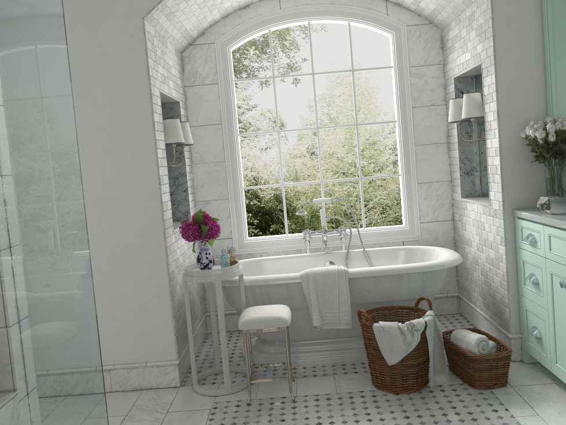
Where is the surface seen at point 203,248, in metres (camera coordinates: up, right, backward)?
(-0.27, -0.60, -3.86)

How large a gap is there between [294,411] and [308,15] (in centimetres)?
347

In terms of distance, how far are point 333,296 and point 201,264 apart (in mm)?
1022

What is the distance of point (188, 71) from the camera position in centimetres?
490

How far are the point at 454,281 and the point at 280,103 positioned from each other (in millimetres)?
5885

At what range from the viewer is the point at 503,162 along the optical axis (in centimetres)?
373

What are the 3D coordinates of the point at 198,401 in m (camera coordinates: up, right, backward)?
(-1.33, -0.60, -3.69)

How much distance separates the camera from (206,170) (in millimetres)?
4995

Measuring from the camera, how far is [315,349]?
4220 mm

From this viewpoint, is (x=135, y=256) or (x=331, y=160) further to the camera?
(x=331, y=160)

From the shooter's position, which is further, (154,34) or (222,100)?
(222,100)

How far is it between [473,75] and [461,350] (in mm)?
2437

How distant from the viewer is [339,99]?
990 centimetres

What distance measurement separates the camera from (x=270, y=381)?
3587 millimetres

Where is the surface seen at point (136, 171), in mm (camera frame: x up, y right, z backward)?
(301, -1082, -3798)

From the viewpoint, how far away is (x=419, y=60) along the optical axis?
15.9ft

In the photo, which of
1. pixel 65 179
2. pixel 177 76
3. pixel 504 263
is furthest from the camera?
pixel 177 76

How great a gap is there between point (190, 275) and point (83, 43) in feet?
6.10

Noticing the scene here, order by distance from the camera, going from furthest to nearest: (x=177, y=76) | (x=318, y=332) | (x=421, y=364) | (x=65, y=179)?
(x=177, y=76)
(x=318, y=332)
(x=421, y=364)
(x=65, y=179)

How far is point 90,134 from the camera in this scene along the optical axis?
12.4ft

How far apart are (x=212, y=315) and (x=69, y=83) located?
2199 mm

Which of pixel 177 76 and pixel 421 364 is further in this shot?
pixel 177 76

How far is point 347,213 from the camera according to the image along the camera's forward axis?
1012 centimetres
